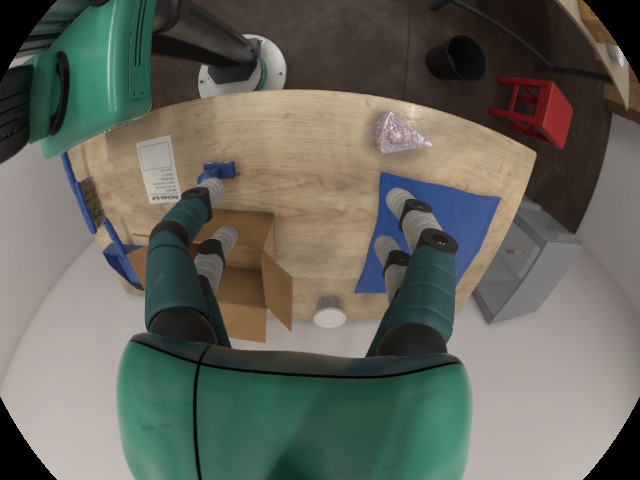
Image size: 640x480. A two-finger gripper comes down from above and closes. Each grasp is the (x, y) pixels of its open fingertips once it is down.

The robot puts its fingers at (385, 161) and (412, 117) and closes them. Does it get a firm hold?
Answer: Yes

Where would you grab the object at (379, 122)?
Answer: [[386, 159], [412, 121]]

